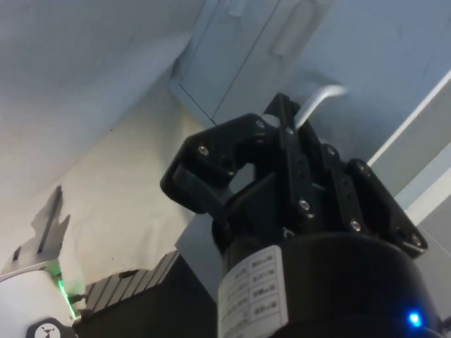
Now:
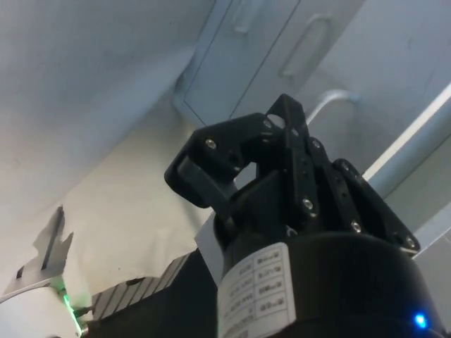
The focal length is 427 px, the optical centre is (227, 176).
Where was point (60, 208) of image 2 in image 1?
[59, 187]
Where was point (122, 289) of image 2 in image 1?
[115, 281]
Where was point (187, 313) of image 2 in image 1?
[179, 309]
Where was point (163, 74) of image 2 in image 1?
[160, 57]
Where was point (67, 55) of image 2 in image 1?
[71, 31]
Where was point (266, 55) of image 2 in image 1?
[258, 37]
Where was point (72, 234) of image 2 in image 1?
[69, 216]
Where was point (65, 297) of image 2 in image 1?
[59, 282]
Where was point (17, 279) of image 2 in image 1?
[14, 260]
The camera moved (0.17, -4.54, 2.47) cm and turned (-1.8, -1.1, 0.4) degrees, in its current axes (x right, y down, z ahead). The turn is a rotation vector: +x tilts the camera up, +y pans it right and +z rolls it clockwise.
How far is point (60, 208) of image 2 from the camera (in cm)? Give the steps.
Match in image 1: (59, 187)
Lens distortion: small
Without the rotation = (59, 187) rotated by (1.8, 1.1, -0.4) degrees = (68, 175)
Shift in y = 175 - 208 = -33 px
Pixels from centre = 175 - 176 = -1 px
Depth = (focal length * move down - pixels from centre * move ahead) / shift = (427 * (-4.54) - (-1) * 2.47) / (-33) = (-1938.58 - (-2.47)) / (-33) = -1936.11 / (-33) = 58.7 cm
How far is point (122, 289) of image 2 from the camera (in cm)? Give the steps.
Match in image 1: (115, 281)
Lens distortion: small
Without the rotation = (115, 281) rotated by (1.8, 1.1, -0.4) degrees = (125, 267)
Shift in y = 267 - 289 = -22 px
Pixels from centre = 267 - 176 = 91 px
Depth = (focal length * move down - pixels from centre * move ahead) / shift = (427 * (-4.54) - 91 * 2.47) / (-22) = (-1938.58 - 224.77) / (-22) = -2163.35 / (-22) = 98.3 cm
